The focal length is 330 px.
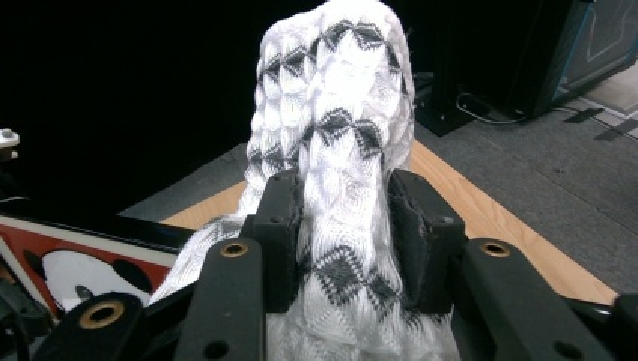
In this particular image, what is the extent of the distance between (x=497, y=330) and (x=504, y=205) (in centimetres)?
128.8

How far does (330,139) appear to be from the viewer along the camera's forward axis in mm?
86

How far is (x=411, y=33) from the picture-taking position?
141.3 cm

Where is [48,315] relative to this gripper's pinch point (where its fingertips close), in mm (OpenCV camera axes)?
(-165, 72, 76)

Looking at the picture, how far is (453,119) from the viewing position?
1485mm

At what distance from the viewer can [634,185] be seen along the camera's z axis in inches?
44.10

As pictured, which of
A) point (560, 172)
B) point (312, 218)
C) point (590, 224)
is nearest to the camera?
point (312, 218)

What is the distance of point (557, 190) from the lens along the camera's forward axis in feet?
3.819

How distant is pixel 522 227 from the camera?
1.342ft

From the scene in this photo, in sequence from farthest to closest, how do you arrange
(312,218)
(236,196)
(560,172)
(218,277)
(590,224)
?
(560,172) → (590,224) → (236,196) → (312,218) → (218,277)

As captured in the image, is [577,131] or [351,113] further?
[577,131]

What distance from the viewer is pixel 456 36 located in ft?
4.216

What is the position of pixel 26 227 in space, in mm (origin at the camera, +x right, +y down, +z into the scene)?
(-143, 23, 160)

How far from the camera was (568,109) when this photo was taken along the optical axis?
141.8 centimetres

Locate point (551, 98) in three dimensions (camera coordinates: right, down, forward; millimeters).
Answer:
(956, -335, 1327)

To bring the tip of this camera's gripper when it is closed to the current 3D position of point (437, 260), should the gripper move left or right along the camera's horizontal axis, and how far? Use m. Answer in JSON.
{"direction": "right", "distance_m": 0.018}

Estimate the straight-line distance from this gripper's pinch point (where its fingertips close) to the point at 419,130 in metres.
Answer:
1.491

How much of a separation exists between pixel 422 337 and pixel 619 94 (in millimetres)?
1913

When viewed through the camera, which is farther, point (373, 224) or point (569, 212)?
point (569, 212)

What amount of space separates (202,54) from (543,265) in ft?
3.622

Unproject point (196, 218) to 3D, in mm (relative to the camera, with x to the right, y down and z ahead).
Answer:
(-199, 63, 535)

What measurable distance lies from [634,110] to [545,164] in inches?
19.70

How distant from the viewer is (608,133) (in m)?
1.290

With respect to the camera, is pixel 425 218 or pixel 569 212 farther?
pixel 569 212

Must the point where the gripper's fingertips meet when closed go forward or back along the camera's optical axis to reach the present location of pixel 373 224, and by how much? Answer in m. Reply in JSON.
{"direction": "back", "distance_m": 0.033}

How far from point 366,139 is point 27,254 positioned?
7.47 inches
